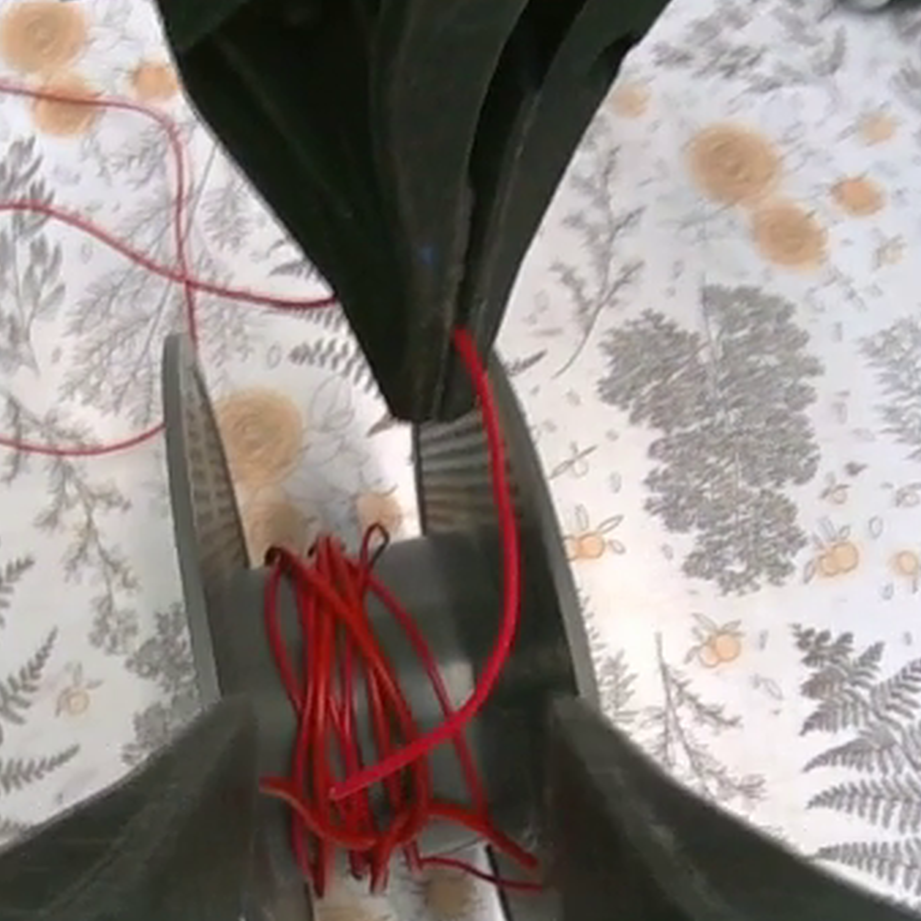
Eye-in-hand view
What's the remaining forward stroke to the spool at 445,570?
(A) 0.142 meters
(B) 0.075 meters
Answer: B
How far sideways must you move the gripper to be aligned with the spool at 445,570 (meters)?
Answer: Right by 0.008 meters
